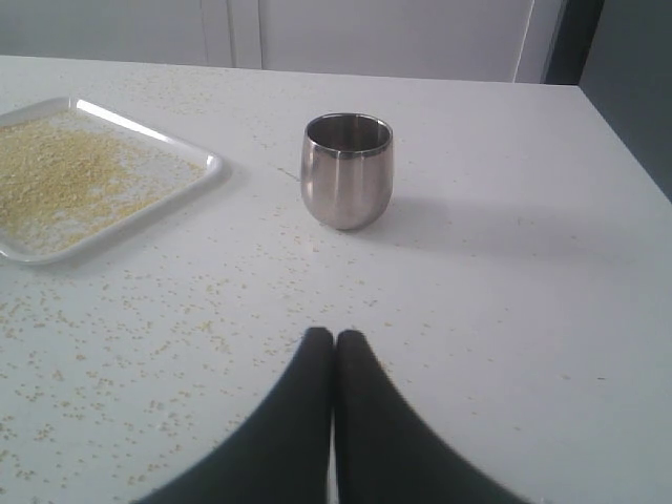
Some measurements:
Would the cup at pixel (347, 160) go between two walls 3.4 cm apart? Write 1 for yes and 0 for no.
0
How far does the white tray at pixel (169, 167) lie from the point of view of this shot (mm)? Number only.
528
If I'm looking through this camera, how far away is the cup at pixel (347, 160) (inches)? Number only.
15.7
